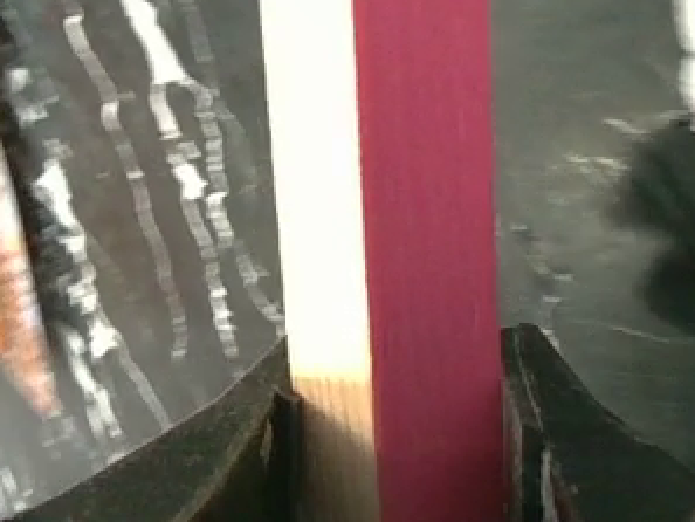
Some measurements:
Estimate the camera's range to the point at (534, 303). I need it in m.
0.170 m

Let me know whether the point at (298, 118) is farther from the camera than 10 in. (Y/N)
N

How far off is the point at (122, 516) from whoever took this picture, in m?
0.080 m

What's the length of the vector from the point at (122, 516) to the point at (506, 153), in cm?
9.9 cm

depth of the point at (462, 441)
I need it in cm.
11.2 cm

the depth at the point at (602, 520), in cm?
7.5 cm

